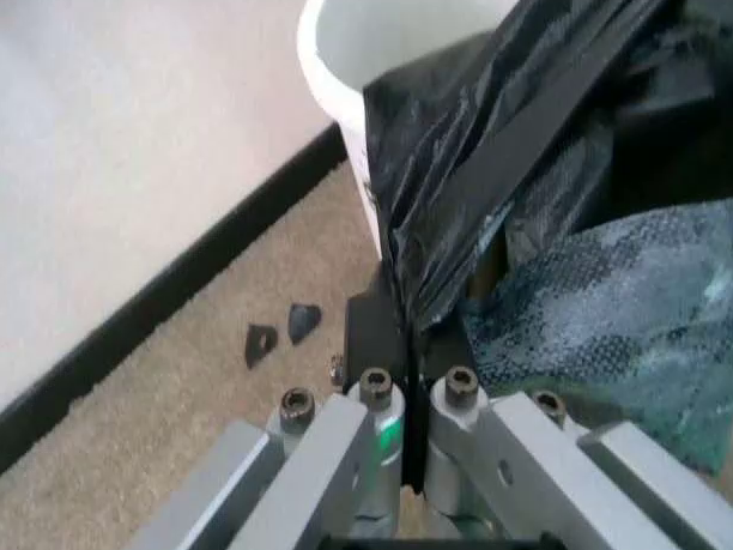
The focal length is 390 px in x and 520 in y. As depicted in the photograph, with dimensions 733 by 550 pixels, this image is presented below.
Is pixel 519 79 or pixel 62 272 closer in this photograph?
pixel 519 79

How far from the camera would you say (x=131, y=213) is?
0.469 m

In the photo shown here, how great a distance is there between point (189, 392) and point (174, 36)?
312mm

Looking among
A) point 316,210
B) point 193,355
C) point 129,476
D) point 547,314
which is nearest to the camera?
point 547,314

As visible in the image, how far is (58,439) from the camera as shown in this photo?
47.8 centimetres

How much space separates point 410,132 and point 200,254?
47.4cm

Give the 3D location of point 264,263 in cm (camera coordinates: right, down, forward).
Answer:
(-14.8, -1.3, 55.8)

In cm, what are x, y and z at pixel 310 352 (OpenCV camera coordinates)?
(-6.6, 7.0, 45.8)

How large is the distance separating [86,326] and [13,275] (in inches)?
3.54

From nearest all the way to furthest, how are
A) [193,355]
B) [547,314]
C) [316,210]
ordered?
[547,314] < [193,355] < [316,210]

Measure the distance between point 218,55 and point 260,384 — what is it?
0.302m

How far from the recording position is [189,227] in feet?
1.716

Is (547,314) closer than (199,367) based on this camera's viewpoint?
Yes

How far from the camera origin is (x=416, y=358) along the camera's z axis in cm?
10.2

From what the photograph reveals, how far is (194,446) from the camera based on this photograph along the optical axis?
42.7 cm

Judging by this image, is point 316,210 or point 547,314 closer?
point 547,314

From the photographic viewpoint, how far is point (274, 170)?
1.886 feet

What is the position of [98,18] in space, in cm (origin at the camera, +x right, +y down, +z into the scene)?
(-27.1, -19.5, 38.6)

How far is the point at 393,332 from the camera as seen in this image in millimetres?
111

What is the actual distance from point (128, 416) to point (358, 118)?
452mm

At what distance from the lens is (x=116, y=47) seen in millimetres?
403

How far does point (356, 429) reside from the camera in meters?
0.075

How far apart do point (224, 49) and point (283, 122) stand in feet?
0.358
